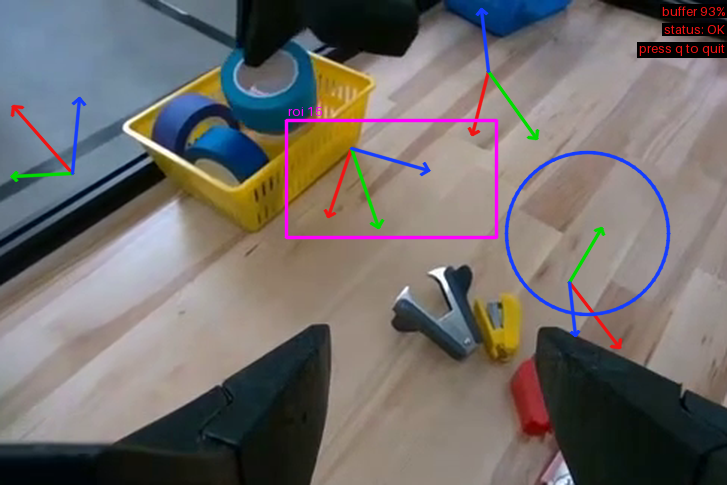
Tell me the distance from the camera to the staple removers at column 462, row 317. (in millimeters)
About 294 mm.
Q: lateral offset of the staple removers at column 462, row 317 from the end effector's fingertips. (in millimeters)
32 mm right.
